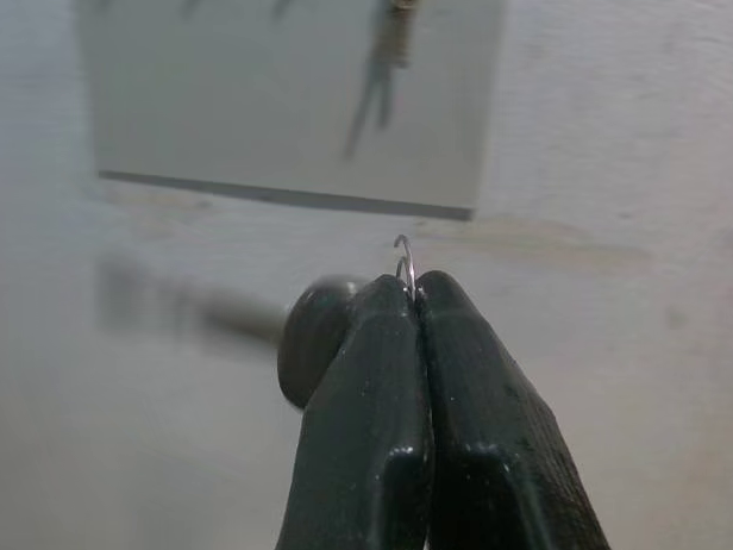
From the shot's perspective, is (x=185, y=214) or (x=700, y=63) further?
(x=185, y=214)

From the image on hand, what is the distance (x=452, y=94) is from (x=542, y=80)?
5.5cm

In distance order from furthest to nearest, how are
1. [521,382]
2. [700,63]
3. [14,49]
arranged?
[14,49], [700,63], [521,382]

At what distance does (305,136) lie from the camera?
337mm

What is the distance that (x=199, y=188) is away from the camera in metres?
0.37

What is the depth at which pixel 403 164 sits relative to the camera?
0.33 m

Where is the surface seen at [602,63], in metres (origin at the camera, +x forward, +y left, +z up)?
(0.293, -0.144, 0.129)

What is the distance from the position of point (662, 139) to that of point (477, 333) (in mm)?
302

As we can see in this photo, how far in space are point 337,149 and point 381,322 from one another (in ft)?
0.92

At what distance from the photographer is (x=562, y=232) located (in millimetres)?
337

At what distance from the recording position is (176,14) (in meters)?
0.32

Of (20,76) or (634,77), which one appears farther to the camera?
(20,76)

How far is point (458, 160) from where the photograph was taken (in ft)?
1.07

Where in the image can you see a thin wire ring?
(406, 260)

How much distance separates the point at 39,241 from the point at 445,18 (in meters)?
0.38

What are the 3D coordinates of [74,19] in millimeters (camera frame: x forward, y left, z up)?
(337, 205, 179)

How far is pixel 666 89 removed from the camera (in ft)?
0.96

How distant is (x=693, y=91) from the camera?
0.958ft
